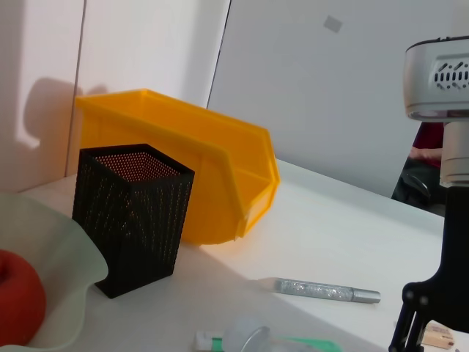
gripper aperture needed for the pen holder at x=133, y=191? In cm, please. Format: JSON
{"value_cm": 9.6}

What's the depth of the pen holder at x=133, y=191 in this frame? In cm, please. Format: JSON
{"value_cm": 34.4}

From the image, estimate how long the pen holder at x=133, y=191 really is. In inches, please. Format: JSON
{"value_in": 5.4}

